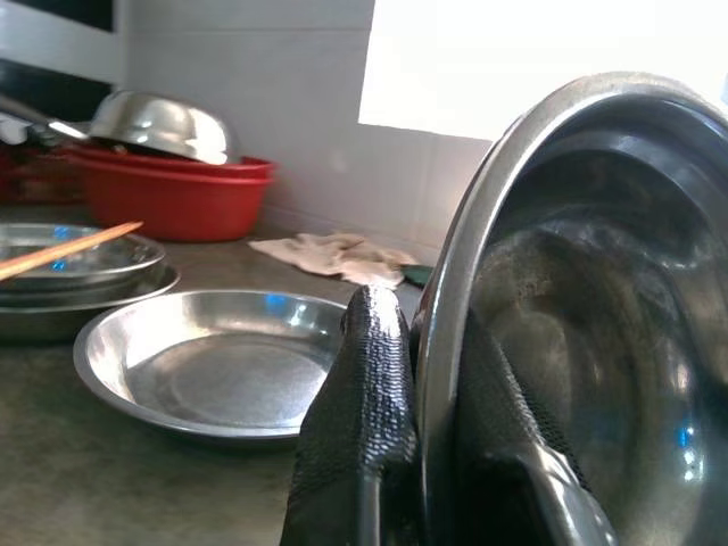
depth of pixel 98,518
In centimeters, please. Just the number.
17.5
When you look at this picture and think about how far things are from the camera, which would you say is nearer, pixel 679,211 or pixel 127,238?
pixel 679,211
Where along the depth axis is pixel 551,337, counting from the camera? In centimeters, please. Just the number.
14.4
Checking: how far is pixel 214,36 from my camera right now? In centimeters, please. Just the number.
84.5
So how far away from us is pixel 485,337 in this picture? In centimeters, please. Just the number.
7.3
